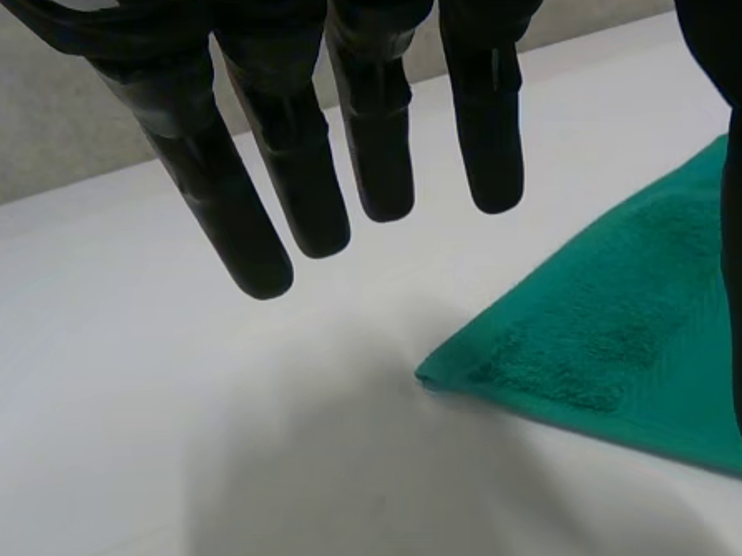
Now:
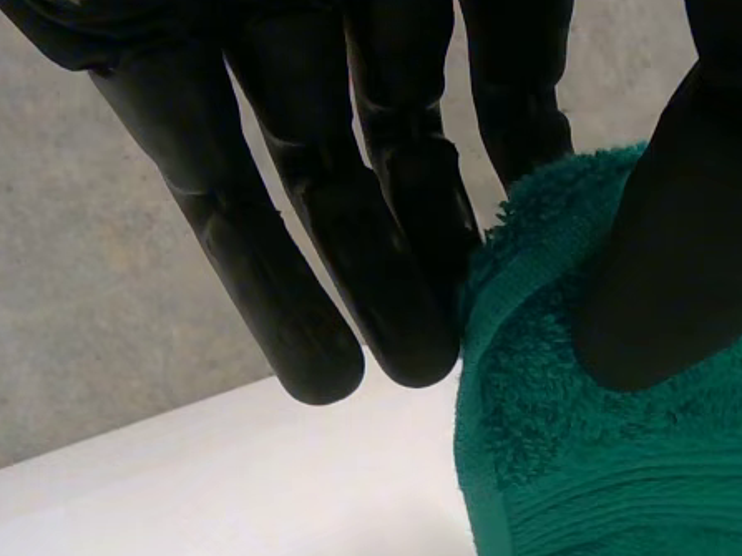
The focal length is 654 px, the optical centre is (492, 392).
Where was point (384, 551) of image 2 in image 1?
[402, 231]
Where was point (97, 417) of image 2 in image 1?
[84, 159]
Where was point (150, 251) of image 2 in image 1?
out of view
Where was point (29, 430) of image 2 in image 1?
[15, 169]
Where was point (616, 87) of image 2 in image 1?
out of view
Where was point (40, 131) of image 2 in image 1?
out of view
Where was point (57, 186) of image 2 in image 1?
out of view
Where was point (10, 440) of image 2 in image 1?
out of view
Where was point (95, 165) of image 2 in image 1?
out of view
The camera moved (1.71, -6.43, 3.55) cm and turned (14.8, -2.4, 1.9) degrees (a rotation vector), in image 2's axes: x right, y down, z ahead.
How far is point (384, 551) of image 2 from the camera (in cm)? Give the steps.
Same point in image 1: (402, 231)
Lens distortion: small
Corrected for the turn = (402, 231) rotated by (-14.8, 2.4, -1.9) degrees = (430, 406)
Shift in y = 406 − 551 = -145 px
Pixels from centre = 406 − 392 = 14 px
Depth = (focal length × move down − pixels from centre × move ahead) / shift = (654 × (-6.43) − 14 × 3.55) / (-145) = (-4205.22 − 49.7) / (-145) = -4254.92 / (-145) = 29.3 cm
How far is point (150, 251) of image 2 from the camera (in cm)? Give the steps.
Same point in image 1: out of view, so can't triangulate
Depth ≈ 57.5 cm
